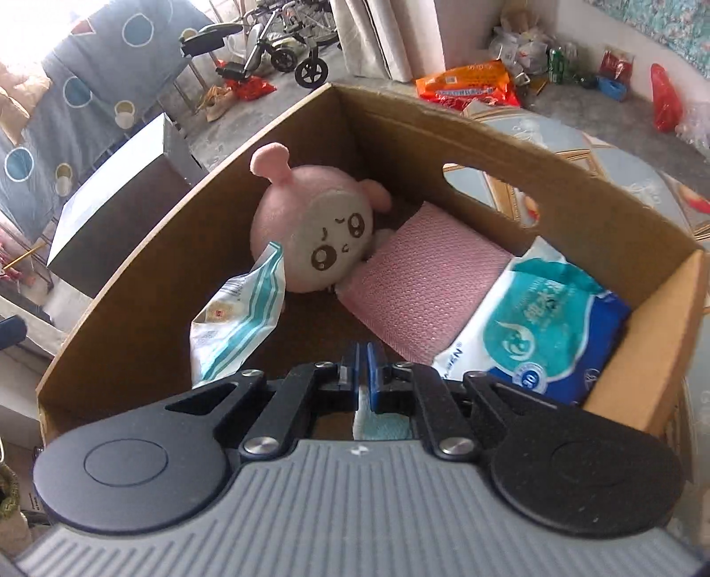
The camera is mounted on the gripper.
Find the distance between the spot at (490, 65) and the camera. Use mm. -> approximately 1180 millimetres
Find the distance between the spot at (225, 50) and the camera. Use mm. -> approximately 1616 millimetres
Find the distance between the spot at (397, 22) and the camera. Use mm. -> approximately 1171 millimetres
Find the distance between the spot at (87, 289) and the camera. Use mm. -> approximately 844 millimetres
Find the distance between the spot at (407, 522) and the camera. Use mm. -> approximately 41 millimetres
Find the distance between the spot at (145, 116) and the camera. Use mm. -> approximately 1638 millimetres
